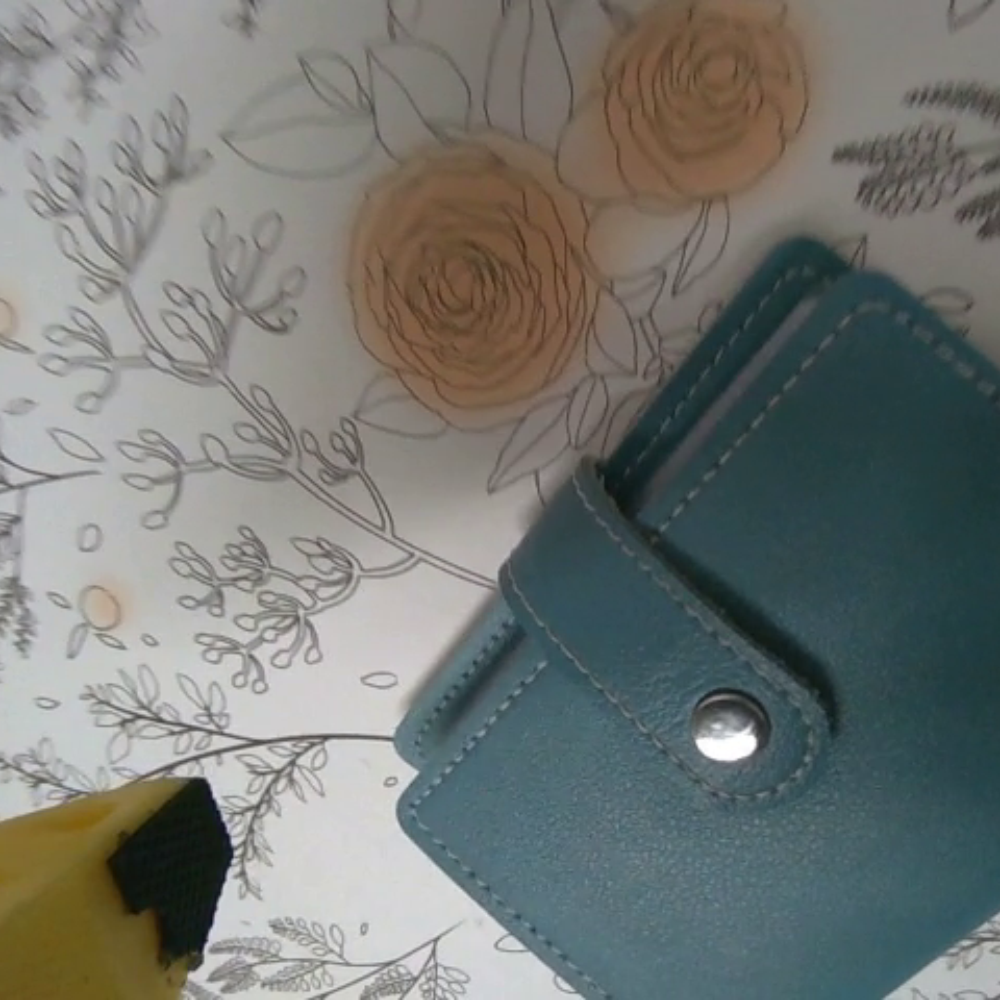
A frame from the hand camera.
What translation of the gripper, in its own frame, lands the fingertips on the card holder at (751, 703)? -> Right 1.7 cm, up 0.5 cm and forward 1.3 cm.
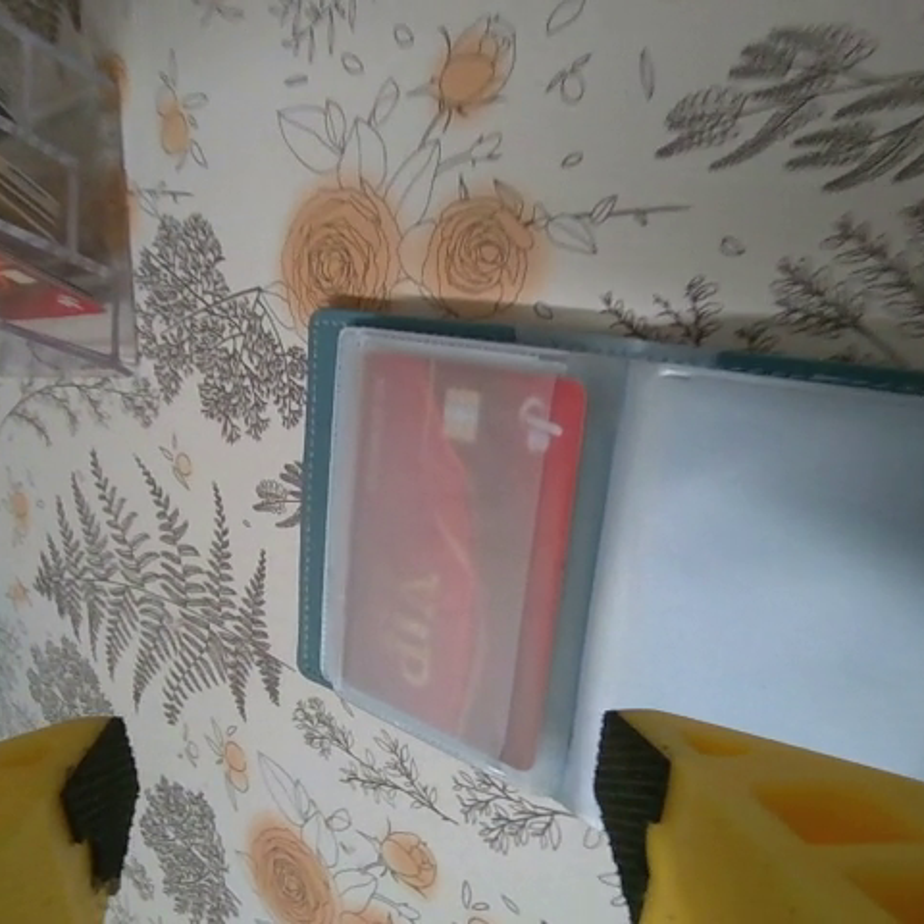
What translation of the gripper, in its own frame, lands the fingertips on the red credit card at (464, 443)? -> Right 2.2 cm, up 0.7 cm and forward 7.8 cm.
